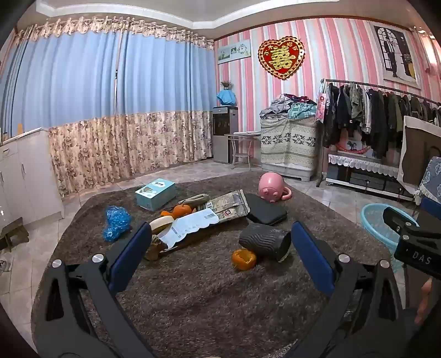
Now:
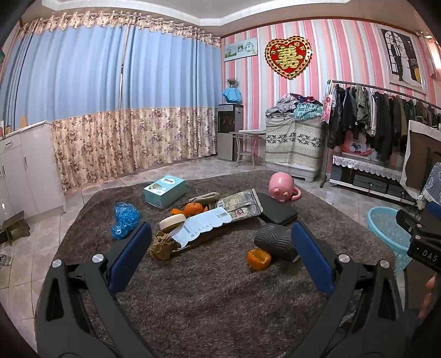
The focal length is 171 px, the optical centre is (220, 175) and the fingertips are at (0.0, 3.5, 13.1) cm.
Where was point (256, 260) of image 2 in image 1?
[241, 260]
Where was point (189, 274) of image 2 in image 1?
[175, 274]
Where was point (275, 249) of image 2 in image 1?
[259, 248]
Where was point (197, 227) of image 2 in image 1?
[184, 228]
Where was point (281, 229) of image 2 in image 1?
[266, 229]
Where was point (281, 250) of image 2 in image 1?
[266, 250]
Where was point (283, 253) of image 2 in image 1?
[268, 253]
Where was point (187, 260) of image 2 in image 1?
[174, 261]
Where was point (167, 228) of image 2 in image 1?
[156, 229]
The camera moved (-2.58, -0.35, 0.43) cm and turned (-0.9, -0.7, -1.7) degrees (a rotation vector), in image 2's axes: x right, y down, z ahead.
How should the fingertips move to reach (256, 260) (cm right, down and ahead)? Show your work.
In image 1: (241, 260)
Lens distortion: too large to triangulate
Estimated depth: about 24.5 cm
Right of the camera: about 5.8 cm
Down from the camera: about 13.7 cm
Offset = (right, down, depth) - fingertips = (5.8, 13.7, 24.5) - (0.0, 3.5, 13.1) = (5.8, 10.2, 11.4) cm
Between the fingers? no
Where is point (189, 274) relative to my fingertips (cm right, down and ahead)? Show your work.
In image 1: (175, 274)
Lens distortion: too large to triangulate
Estimated depth: about 24.3 cm
Right of the camera: about -5.1 cm
Down from the camera: about 16.3 cm
Offset = (right, down, depth) - fingertips = (-5.1, 16.3, 24.3) - (0.0, 3.5, 13.1) = (-5.1, 12.8, 11.2) cm
Between the fingers? no
